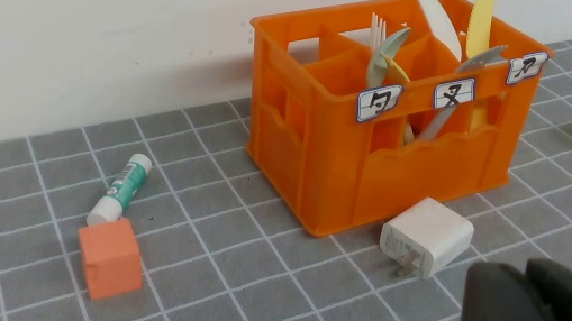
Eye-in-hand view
Input: Before the grasp: does the orange cube at pixel 110,248 fit within a 0.07 m grip aperture?
Output: Yes.
Input: At what distance from the camera does the orange cube at pixel 110,248 appear? Use a full sentence.
Output: The orange cube at pixel 110,248 lies at roughly 0.468 m from the camera.
